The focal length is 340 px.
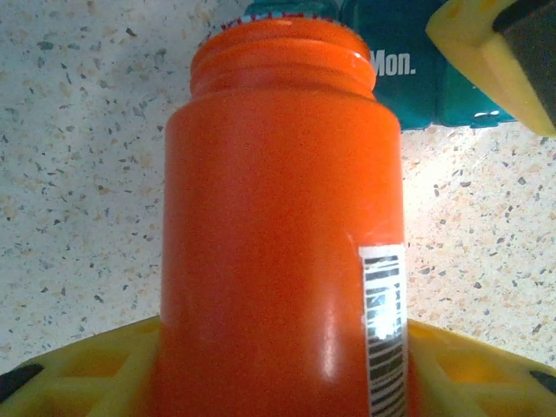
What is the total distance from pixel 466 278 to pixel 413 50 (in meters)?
0.097

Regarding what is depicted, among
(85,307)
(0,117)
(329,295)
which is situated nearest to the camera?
(329,295)

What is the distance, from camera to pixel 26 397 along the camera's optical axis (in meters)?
0.053

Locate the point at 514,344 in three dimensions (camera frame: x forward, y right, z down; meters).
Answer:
(0.152, 0.108, 0.062)

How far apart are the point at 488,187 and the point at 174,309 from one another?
0.128 m

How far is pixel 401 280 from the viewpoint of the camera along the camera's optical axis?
6.2 centimetres

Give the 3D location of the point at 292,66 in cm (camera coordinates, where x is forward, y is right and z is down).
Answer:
(6.2, 0.3, -2.6)

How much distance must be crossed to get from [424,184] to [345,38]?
84 millimetres

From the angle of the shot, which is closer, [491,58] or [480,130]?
[491,58]

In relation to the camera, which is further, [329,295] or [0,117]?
[0,117]

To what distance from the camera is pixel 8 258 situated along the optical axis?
13.5 cm

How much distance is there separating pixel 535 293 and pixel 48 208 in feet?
0.673

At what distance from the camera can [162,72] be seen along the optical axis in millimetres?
118

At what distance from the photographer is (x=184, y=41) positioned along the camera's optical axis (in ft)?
0.380

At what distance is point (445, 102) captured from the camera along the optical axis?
0.332 ft

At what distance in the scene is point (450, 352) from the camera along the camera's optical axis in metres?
0.064

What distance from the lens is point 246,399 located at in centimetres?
5.4

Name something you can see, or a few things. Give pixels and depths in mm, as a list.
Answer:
- orange bottle (278,242): 55 mm
